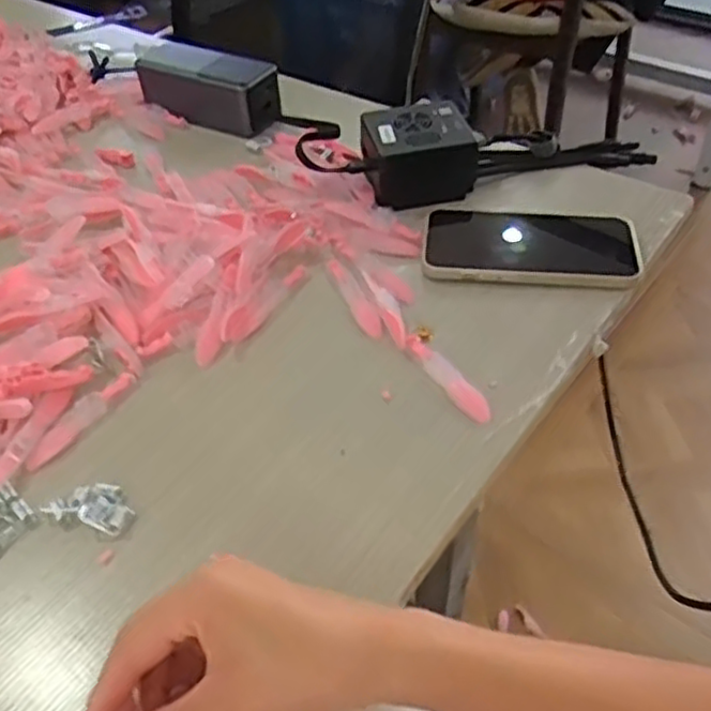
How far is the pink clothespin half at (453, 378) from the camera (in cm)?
44.3
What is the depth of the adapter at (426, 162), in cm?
58.0
